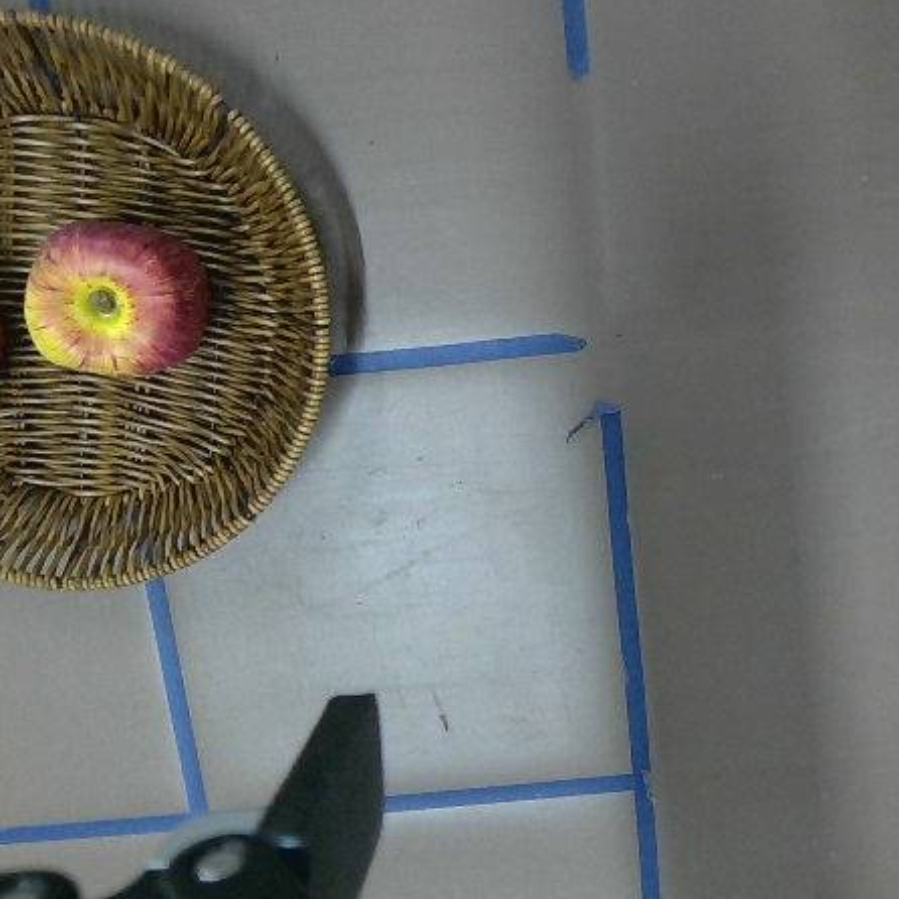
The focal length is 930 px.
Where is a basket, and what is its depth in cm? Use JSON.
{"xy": [77, 480], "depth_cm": 45.2}
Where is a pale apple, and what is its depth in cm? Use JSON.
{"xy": [117, 293], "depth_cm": 37.6}
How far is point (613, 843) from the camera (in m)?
0.500
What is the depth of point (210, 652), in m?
0.477
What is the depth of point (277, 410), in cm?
43.3
